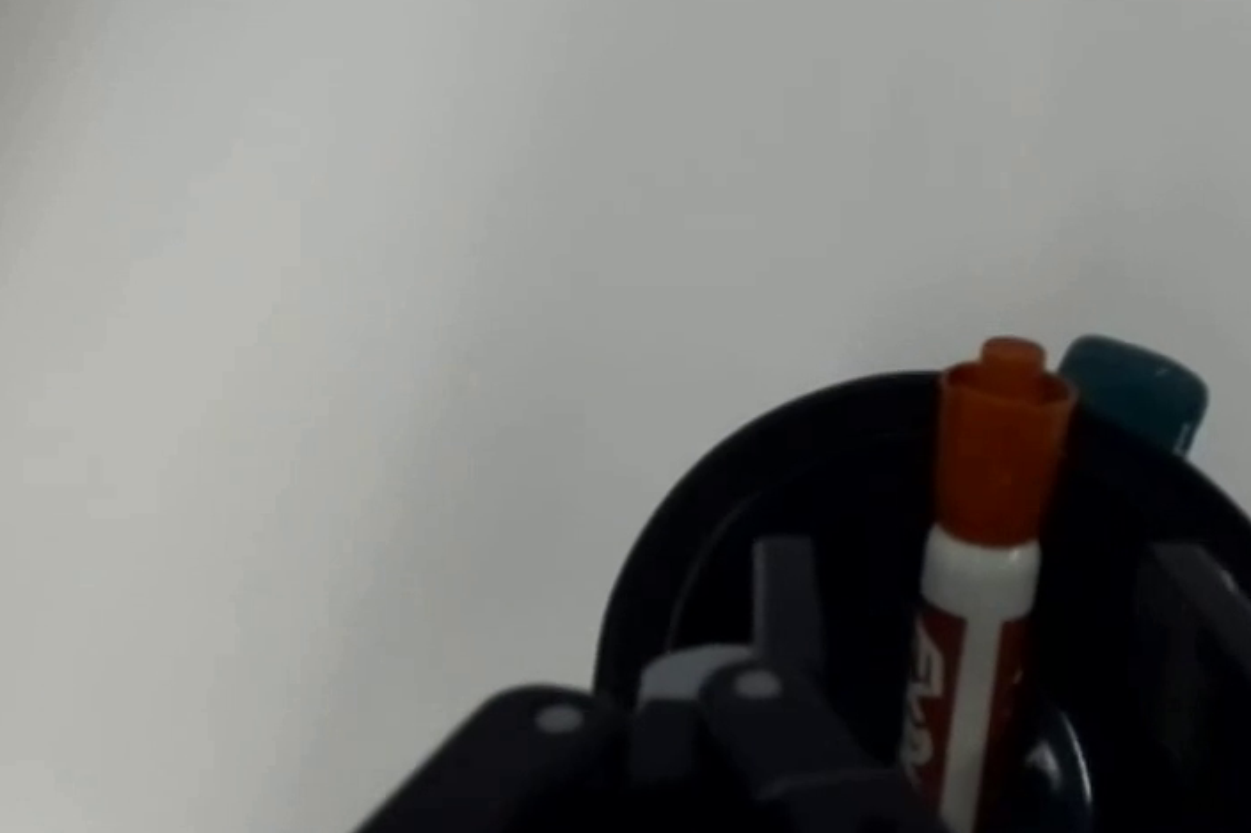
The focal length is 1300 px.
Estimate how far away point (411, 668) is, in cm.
26.8
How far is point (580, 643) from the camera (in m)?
0.271
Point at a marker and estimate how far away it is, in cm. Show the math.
Location: (1006, 402)
Edge pixels: (921, 583), (1032, 596)
Size in the image = √((1032 − 921)² + (596 − 583)²) = 112 px
True size ≈ 1.6 cm
Distance from the camera = focal length × true size ÷ size in the image = 1300 × 1.6 ÷ 112 = 18.6 cm
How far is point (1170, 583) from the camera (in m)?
0.155
